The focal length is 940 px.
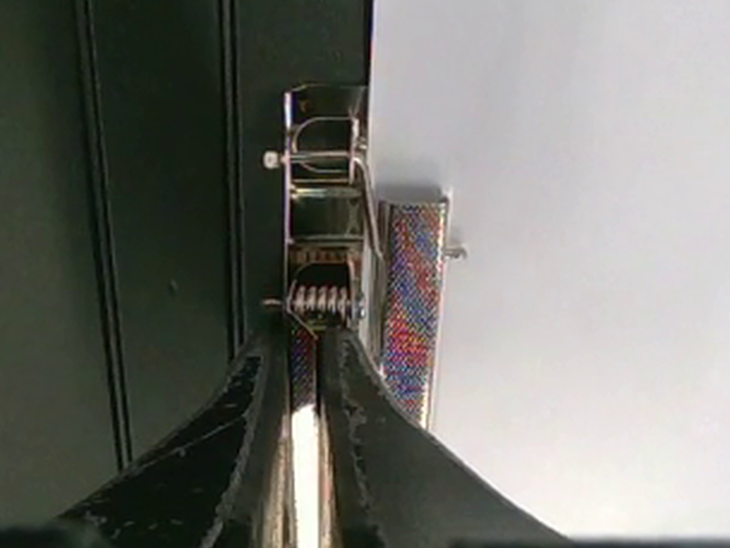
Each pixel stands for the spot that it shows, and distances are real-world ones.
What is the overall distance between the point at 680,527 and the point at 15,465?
0.132 meters

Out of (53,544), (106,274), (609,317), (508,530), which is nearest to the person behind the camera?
(53,544)

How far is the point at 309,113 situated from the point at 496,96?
0.028 meters

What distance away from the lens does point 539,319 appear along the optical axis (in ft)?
0.529

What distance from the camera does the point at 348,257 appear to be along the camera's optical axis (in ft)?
0.473

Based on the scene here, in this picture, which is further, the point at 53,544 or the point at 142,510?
the point at 142,510

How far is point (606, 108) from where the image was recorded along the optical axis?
0.474ft

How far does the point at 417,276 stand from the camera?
150 mm

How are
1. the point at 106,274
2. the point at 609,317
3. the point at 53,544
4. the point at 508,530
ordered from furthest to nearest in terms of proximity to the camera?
the point at 609,317, the point at 106,274, the point at 508,530, the point at 53,544

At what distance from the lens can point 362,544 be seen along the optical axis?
2.74 inches

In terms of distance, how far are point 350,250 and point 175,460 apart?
58 mm

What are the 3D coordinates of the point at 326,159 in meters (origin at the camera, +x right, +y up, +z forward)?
(-0.006, 0.017, 0.137)

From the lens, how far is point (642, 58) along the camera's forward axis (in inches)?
5.62

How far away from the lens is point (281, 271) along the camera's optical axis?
0.146 m

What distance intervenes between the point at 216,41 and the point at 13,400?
0.226ft

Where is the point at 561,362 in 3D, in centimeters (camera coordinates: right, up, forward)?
(3.4, -1.5, 16.8)

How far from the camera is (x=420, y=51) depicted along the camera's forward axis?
132 millimetres

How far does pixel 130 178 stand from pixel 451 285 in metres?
0.054

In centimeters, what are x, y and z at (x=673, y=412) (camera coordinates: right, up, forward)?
(5.8, -2.6, 18.2)

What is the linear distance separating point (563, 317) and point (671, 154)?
0.033 metres

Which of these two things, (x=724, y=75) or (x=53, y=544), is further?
(x=724, y=75)

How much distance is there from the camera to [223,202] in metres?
0.139

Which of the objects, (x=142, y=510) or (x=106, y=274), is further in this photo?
(x=106, y=274)
